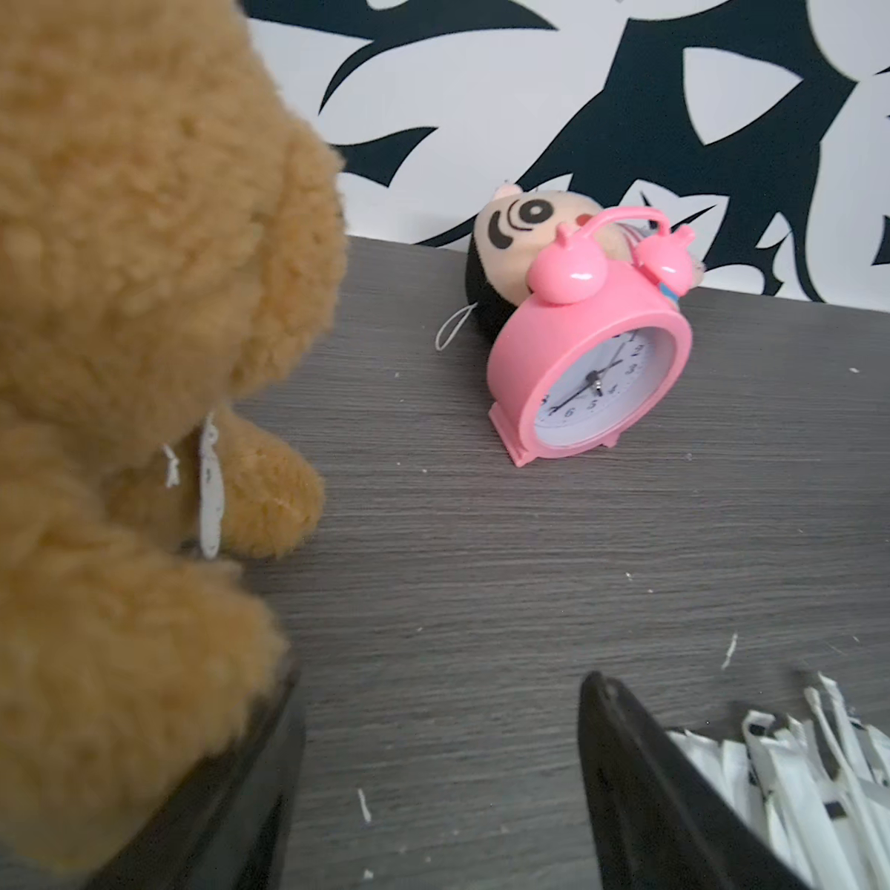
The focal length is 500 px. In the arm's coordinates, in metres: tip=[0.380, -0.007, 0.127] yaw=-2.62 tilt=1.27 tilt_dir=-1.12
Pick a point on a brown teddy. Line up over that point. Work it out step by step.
Brown teddy: pixel (26, 233)
Spot straight below the gripper: (369, 821)
Offset right in the image: about -0.066 m
Offset up in the image: about 0.028 m
Image right, in the arm's axes = (cos(yaw), sin(yaw)) = (cos(-2.62), sin(-2.62)) = (-0.867, -0.498)
Image up, in the arm's axes = (-sin(yaw), cos(yaw)) = (0.498, -0.867)
Move = offset right * image right + offset up * image up = -0.066 * (-0.867, -0.498) + 0.028 * (0.498, -0.867) = (0.071, 0.009) m
Target = tip + move = (0.380, -0.007) + (0.071, 0.009) = (0.451, 0.002) m
Distance to move = sqrt(0.071^2 + 0.009^2) = 0.072 m
Already lined up (within 0.02 m)? 0.072 >= 0.02, so no
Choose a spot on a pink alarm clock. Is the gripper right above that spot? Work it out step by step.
Pink alarm clock: pixel (589, 354)
Spot straight below the gripper: (369, 821)
Offset right in the image: about 0.086 m
Offset up in the image: about 0.166 m
Image right, in the arm's axes = (cos(yaw), sin(yaw)) = (cos(-2.62), sin(-2.62)) = (-0.867, -0.498)
Image up, in the arm's axes = (-sin(yaw), cos(yaw)) = (0.498, -0.867)
Move = offset right * image right + offset up * image up = 0.086 * (-0.867, -0.498) + 0.166 * (0.498, -0.867) = (0.008, -0.187) m
Target = tip + move = (0.380, -0.007) + (0.008, -0.187) = (0.388, -0.194) m
Distance to move = sqrt(0.008^2 + (-0.187)^2) = 0.187 m
Lined up (within 0.02 m)? 0.187 >= 0.02, so no
